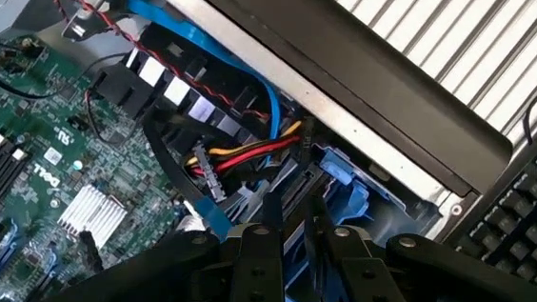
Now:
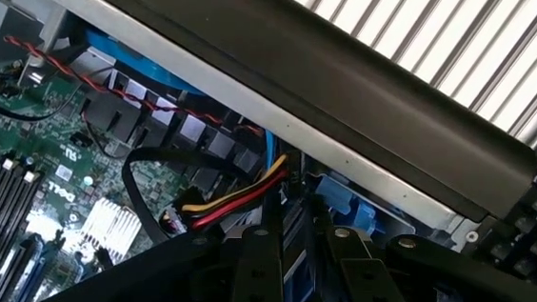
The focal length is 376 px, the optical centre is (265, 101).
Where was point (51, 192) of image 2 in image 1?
[36, 175]
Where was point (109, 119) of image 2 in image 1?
[122, 94]
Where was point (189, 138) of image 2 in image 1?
[197, 119]
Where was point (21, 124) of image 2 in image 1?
[18, 102]
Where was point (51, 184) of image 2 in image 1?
[37, 166]
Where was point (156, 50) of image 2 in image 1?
[200, 13]
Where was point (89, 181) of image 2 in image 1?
[79, 166]
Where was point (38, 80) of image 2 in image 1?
[81, 33]
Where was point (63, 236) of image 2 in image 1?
[39, 222]
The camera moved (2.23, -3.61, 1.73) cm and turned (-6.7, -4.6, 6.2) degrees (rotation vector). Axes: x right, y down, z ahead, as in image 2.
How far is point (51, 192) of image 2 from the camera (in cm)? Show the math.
Same point in image 1: (36, 175)
Lens distortion: small
With the camera's turn undone = (36, 175) rotated by (6.7, 4.6, -6.2) degrees = (86, 149)
Shift in y = 149 − 192 = -43 px
Pixels from centre = 149 − 101 = 48 px
Depth = (focal length × move down − pixels from centre × move ahead) / shift = (376 × (-3.61) − 48 × 1.73) / (-43) = (-1357.36 − 83.04) / (-43) = -1440.4 / (-43) = 33.5 cm
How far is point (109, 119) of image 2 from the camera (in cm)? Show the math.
Same point in image 1: (122, 94)
Lens distortion: small
With the camera's turn undone = (122, 94) rotated by (6.7, 4.6, -6.2) degrees = (152, 64)
Shift in y = 64 − 119 = -55 px
Pixels from centre = 64 − 101 = -37 px
Depth = (focal length × move down − pixels from centre × move ahead) / shift = (376 × (-3.61) − (-37) × 1.73) / (-55) = (-1357.36 − (-64.01)) / (-55) = -1293.35 / (-55) = 23.5 cm
